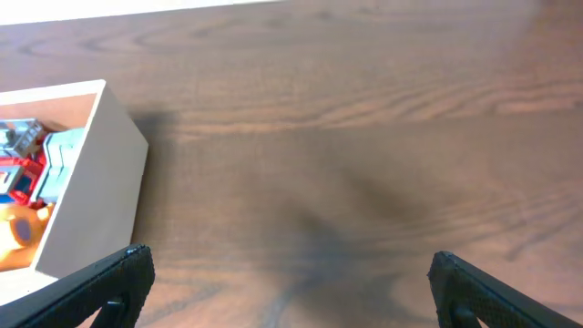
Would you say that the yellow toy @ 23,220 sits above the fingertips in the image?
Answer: yes
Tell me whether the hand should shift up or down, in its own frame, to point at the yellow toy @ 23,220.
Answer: down
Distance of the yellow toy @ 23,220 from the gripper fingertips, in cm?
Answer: 24.0 centimeters
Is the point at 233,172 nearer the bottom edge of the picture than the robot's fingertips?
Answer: no
